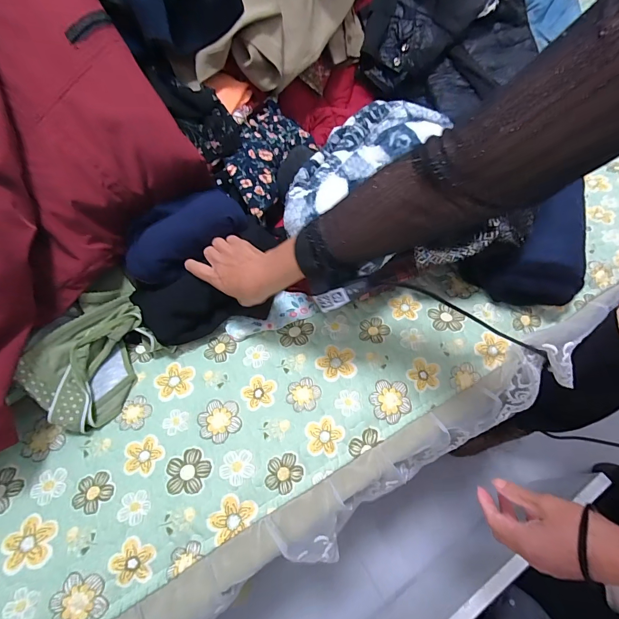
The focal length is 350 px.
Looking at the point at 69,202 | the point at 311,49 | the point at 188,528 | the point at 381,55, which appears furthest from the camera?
the point at 381,55

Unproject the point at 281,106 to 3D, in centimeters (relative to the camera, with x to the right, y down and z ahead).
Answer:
(-5.5, -39.8, 68.0)

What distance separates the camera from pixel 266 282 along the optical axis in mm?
402

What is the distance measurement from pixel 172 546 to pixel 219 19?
686 mm

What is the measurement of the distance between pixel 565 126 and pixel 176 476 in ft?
1.570

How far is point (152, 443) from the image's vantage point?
0.441 metres

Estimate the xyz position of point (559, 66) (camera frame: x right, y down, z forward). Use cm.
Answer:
(12.2, -11.8, 16.8)

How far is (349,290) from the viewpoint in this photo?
0.368m

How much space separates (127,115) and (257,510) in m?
0.516

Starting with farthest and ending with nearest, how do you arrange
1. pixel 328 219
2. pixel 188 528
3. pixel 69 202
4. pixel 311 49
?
pixel 311 49, pixel 69 202, pixel 188 528, pixel 328 219

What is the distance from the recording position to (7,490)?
421mm

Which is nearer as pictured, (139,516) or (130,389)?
(139,516)

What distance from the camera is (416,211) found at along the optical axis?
273 mm

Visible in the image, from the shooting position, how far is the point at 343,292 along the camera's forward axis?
1.217ft

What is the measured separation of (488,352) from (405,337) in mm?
118

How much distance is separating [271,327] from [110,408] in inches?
9.44

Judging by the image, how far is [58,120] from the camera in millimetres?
436

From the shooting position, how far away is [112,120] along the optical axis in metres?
0.443

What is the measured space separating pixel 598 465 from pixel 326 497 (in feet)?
2.444

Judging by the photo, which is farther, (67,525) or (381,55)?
(381,55)

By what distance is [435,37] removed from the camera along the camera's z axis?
668mm

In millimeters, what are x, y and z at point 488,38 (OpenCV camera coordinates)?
(361, -545, 696)

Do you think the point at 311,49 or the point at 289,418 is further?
the point at 311,49
